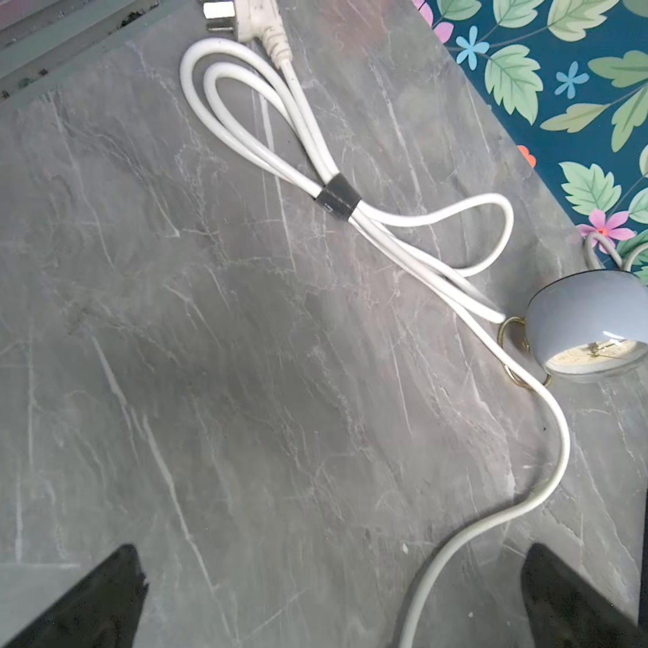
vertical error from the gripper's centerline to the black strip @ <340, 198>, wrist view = up by 5.5 cm
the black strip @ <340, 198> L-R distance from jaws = right by 0.1 cm
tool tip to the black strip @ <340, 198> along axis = 20.2 cm
